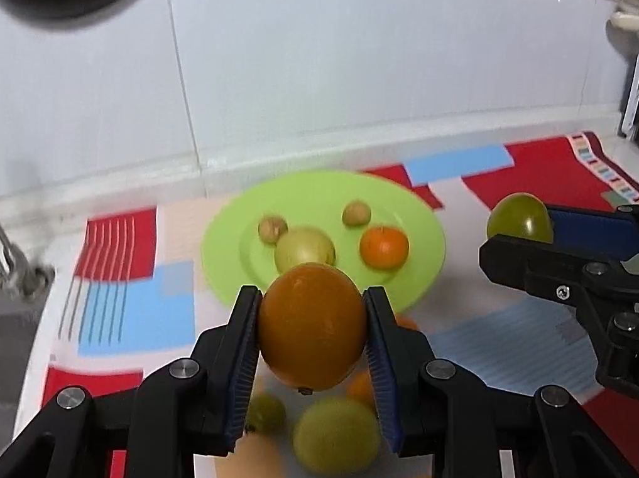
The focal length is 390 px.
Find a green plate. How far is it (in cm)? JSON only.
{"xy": [307, 199], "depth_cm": 41.1}
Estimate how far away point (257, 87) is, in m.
0.393
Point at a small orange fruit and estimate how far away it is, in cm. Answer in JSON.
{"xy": [310, 320], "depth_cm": 9.7}
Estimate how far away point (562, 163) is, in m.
0.459
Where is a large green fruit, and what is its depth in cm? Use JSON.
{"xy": [335, 440], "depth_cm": 17.2}
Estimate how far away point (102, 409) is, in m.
0.067
